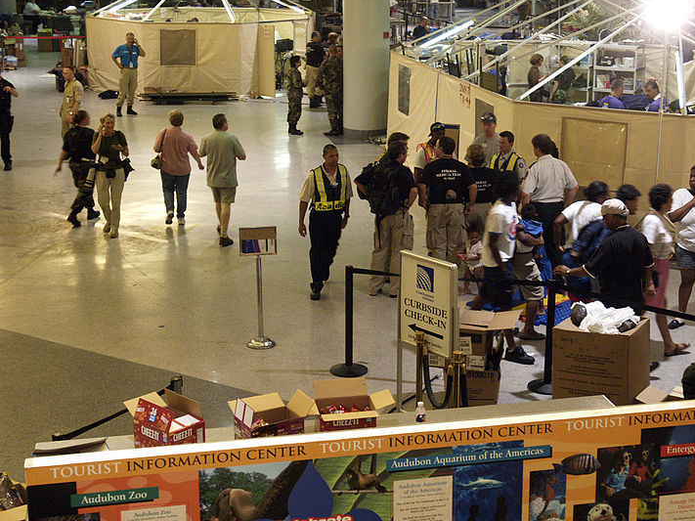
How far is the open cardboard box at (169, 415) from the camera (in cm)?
467.2
